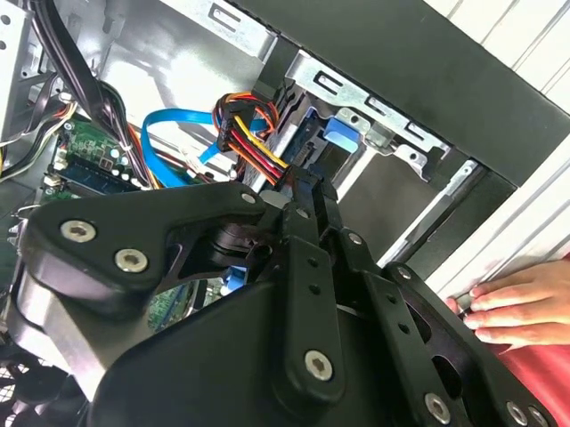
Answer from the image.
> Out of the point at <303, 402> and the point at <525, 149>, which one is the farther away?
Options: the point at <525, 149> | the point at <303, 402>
the point at <525, 149>
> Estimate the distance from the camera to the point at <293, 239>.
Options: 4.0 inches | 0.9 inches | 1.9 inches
4.0 inches
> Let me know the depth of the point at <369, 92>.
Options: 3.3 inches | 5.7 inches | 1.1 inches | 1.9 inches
5.7 inches
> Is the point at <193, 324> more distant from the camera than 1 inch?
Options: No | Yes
Yes
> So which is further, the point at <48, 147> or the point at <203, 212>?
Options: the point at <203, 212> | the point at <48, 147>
the point at <48, 147>
